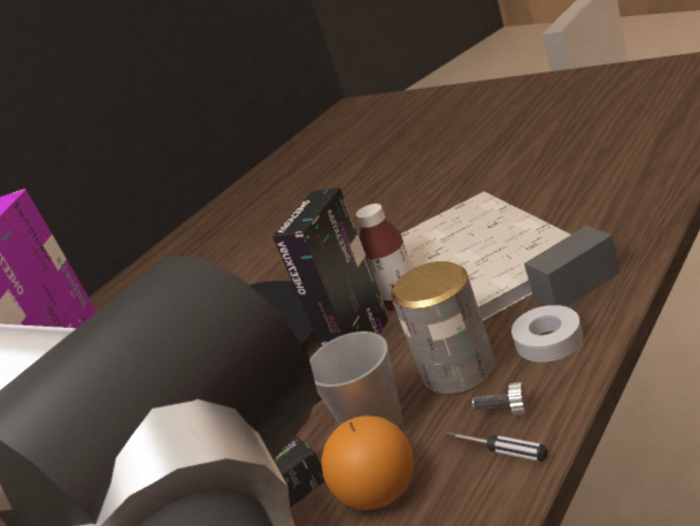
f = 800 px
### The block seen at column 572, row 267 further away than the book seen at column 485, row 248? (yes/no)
no

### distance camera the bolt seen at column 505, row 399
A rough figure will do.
~70 cm

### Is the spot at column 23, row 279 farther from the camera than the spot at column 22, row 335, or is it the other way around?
the spot at column 23, row 279

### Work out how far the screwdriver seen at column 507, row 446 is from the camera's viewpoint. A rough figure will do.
~66 cm

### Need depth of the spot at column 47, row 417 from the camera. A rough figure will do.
~30 cm

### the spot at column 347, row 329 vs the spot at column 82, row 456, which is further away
the spot at column 347, row 329

